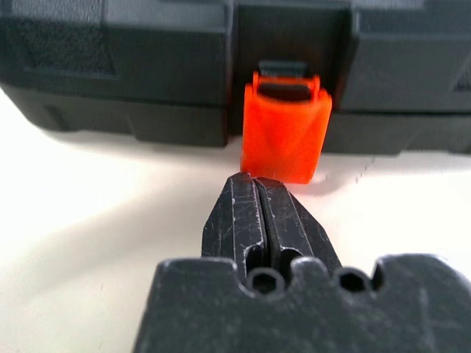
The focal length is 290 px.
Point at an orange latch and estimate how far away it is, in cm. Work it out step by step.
Pixel: (285, 136)
Edges: (243, 126), (326, 131)
Size in the image = sqrt((326 - 243)^2 + (131 - 126)^2) = 83 px
Actual size ≈ 2.8 cm
Distance = focal length * actual size / size in the image = 290 * 2.8 / 83 = 9.8 cm
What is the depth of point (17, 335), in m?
0.086
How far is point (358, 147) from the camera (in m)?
0.120
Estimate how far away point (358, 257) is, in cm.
10.0
